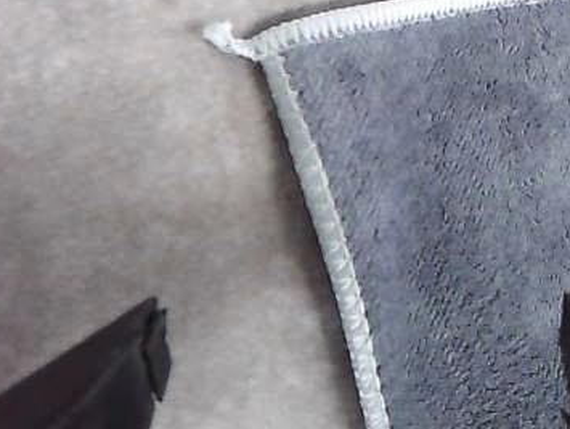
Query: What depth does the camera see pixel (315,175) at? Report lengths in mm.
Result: 169
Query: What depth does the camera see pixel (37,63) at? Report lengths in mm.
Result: 152
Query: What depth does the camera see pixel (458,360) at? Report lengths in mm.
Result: 187
